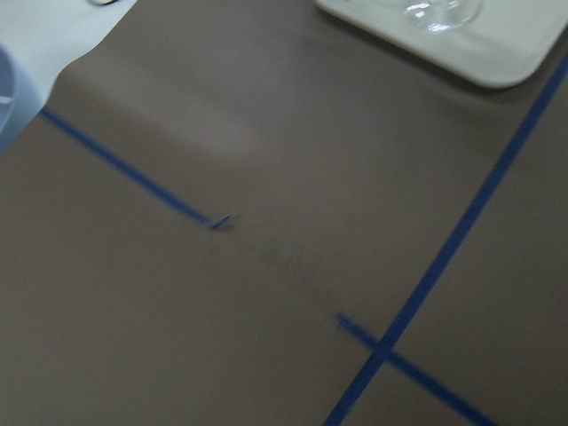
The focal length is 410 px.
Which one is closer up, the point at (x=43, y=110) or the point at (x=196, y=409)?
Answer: The point at (x=196, y=409)
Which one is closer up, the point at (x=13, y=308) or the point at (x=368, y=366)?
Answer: The point at (x=368, y=366)
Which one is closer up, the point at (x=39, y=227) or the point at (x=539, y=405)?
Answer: The point at (x=539, y=405)
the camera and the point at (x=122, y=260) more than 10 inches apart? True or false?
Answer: True
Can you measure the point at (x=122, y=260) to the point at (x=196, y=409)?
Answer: 5.4 inches
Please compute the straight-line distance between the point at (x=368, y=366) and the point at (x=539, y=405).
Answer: 4.5 inches
